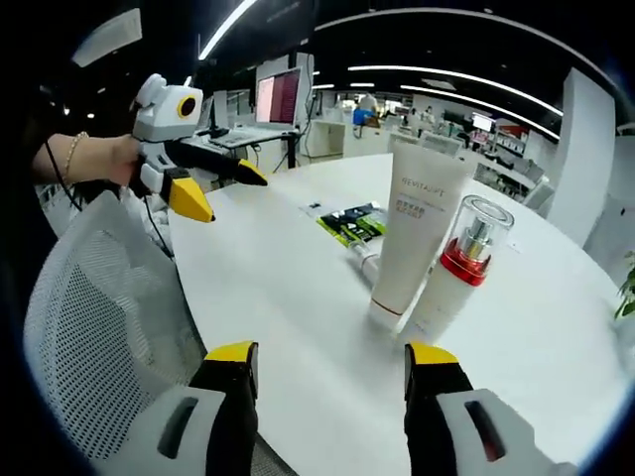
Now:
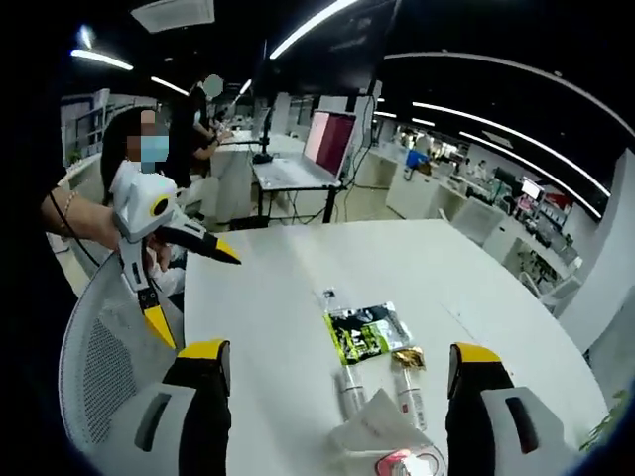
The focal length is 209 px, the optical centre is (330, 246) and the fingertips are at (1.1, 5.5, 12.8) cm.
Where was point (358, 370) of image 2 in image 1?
[367, 245]
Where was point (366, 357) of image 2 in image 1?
[370, 239]
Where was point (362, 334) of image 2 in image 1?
[358, 225]
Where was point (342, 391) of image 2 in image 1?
[358, 267]
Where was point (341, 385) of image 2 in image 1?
[356, 264]
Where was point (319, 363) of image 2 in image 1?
[326, 253]
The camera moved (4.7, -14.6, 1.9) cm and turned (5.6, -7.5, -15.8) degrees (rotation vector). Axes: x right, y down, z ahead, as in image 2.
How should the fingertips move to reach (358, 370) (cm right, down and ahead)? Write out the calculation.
Match in image 1: (367, 245)
Lens distortion: too large to triangulate
Estimated depth ≈ 29.2 cm
Right of the camera ≈ 4.5 cm
Down from the camera ≈ 20.0 cm
From the fingertips = (right, down, depth) - fingertips = (4.5, 20.0, 29.2) - (1.1, 5.5, 12.8) = (3.4, 14.5, 16.4) cm
Between the fingers? no
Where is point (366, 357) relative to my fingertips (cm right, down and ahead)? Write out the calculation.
Match in image 1: (370, 239)
Lens distortion: too large to triangulate
Estimated depth ≈ 32.6 cm
Right of the camera ≈ 6.3 cm
Down from the camera ≈ 19.5 cm
From the fingertips = (right, down, depth) - fingertips = (6.3, 19.5, 32.6) - (1.1, 5.5, 12.8) = (5.2, 14.0, 19.8) cm
Between the fingers? no
